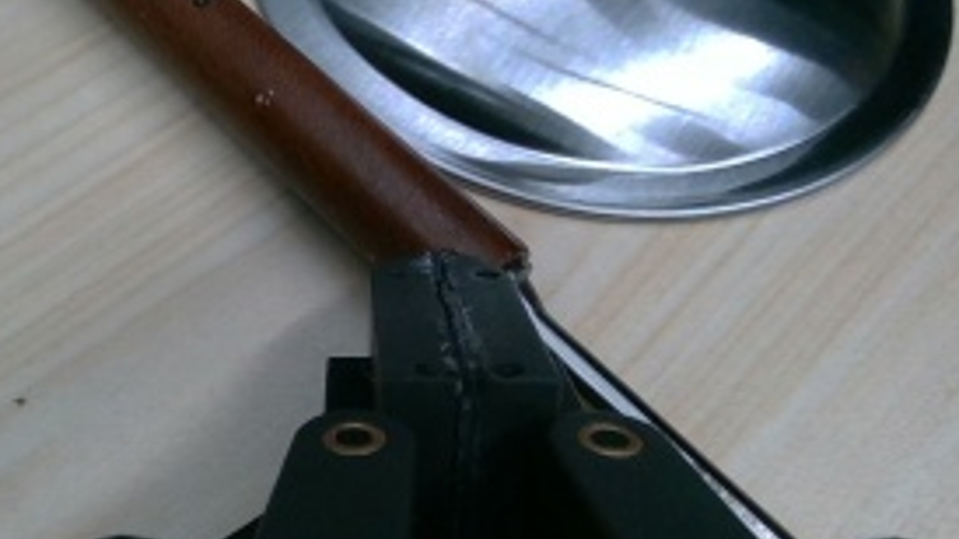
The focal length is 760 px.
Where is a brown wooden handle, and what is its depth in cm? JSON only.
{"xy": [358, 173], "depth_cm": 10.2}
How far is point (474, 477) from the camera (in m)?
0.077
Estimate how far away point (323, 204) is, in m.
0.123
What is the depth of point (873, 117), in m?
0.142
